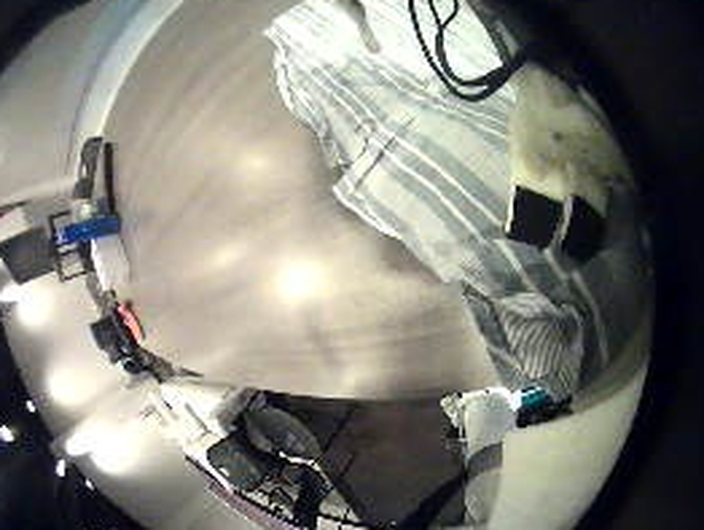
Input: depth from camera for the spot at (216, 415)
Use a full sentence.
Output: Along the camera's viewing axis, the spot at (216, 415) is 884mm out.
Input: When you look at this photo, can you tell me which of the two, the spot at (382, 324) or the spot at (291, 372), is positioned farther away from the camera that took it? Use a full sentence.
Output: Checking the spot at (382, 324) against the spot at (291, 372), the farther from the camera turns out to be the spot at (291, 372).
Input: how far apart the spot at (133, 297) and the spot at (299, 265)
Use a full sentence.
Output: As the crow flies, the spot at (133, 297) to the spot at (299, 265) is 820mm.
